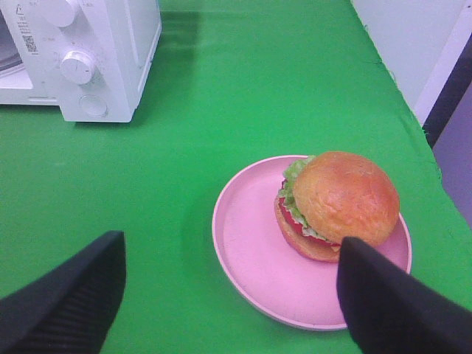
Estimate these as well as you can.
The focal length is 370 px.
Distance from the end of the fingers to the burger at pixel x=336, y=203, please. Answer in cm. 22.7 centimeters, roughly.
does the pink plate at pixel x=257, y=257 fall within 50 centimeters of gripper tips yes
